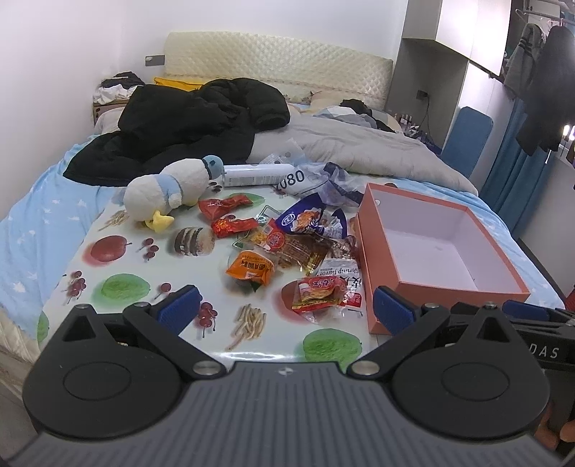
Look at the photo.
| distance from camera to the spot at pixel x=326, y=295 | 42 centimetres |
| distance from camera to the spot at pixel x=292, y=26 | 164 centimetres |
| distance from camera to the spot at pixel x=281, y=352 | 35 centimetres |
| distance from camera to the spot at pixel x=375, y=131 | 129 centimetres |
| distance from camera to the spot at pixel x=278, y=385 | 5 centimetres |
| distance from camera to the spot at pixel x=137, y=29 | 147 centimetres |
